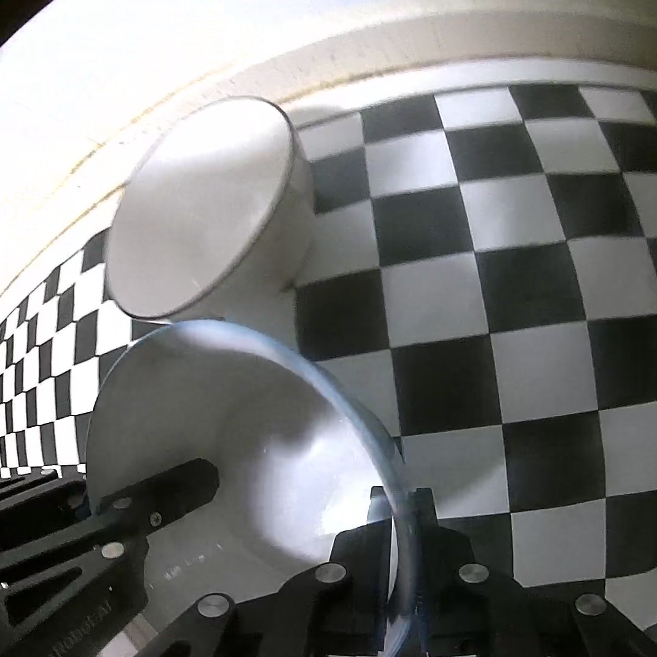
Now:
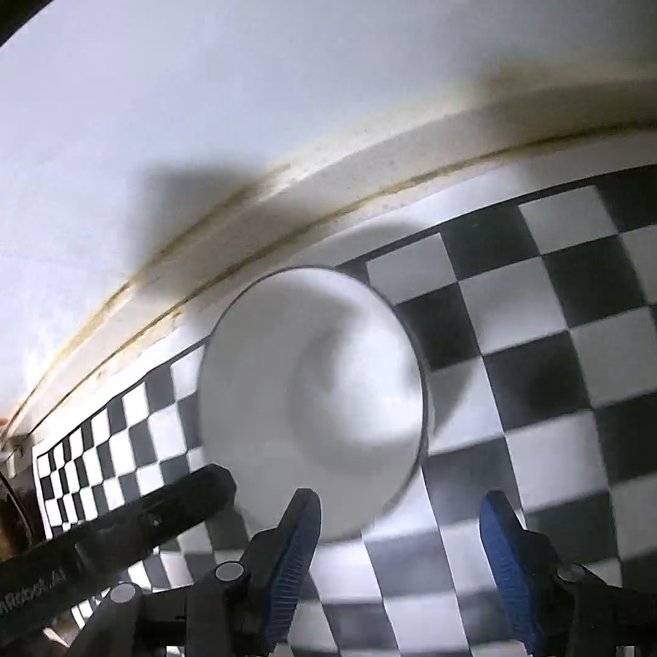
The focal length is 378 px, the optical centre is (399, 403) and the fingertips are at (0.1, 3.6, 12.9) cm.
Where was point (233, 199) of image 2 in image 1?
[197, 80]
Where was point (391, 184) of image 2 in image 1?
[331, 79]
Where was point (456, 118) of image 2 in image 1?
[394, 25]
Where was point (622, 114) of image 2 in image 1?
[553, 45]
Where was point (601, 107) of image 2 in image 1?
[534, 35]
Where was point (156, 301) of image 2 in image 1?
[113, 171]
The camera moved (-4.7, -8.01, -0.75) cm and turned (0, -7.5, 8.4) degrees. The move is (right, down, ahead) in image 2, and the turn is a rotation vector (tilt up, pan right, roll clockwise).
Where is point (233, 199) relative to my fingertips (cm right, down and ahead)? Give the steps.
Match in image 1: (197, 80)
Lens distortion: too large to triangulate
Estimated depth ≈ 17.6 cm
Right of the camera ≈ -9.4 cm
Down from the camera ≈ -11.5 cm
From the fingertips = (right, down, depth) - fingertips = (-9.4, -11.5, 17.6) - (0.1, 3.6, 12.9) = (-9.5, -15.1, 4.7) cm
Would closing now pinch that exact spot? no
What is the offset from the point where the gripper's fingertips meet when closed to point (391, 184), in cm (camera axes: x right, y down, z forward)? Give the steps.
Match in image 1: (331, 79)
Lens distortion: too large to triangulate
Estimated depth ≈ 19.3 cm
Right of the camera ≈ -0.5 cm
Down from the camera ≈ -12.7 cm
From the fingertips = (right, down, depth) - fingertips = (-0.5, -12.7, 19.3) - (0.1, 3.6, 12.9) = (-0.6, -16.3, 6.4) cm
Would closing now pinch that exact spot? no
